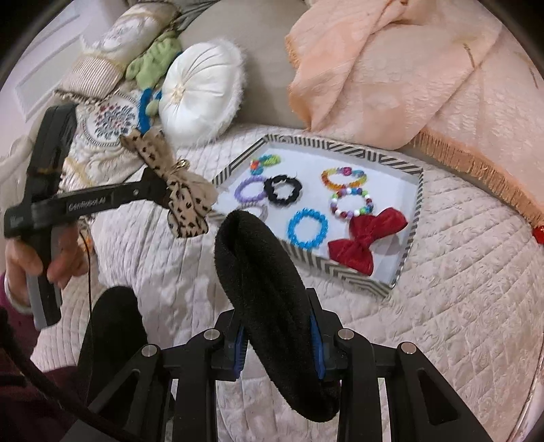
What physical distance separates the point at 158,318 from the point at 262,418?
0.199 meters

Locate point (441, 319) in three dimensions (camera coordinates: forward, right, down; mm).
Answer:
(173, 196, 91)

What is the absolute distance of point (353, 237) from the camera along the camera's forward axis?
25.3 cm

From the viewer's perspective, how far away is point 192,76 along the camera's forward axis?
0.431m

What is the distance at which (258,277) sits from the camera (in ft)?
0.326

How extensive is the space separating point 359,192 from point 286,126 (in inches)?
14.82

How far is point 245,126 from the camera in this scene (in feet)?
1.956

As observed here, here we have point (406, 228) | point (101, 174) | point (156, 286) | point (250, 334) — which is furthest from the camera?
point (101, 174)

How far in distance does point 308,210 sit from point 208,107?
419mm

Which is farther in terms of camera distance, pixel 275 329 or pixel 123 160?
pixel 123 160

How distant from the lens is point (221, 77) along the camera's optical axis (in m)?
0.417

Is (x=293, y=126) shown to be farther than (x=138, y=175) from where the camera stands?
No

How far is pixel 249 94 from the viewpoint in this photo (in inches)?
20.81

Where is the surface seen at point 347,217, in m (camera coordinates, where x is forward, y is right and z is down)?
(0.272, 0.101, -0.033)

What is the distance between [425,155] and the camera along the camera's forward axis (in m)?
0.310

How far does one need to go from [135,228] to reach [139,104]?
573 millimetres

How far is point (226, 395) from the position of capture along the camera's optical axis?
7.20 inches

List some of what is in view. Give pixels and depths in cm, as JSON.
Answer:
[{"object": "black headband", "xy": [258, 272], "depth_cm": 10.1}]
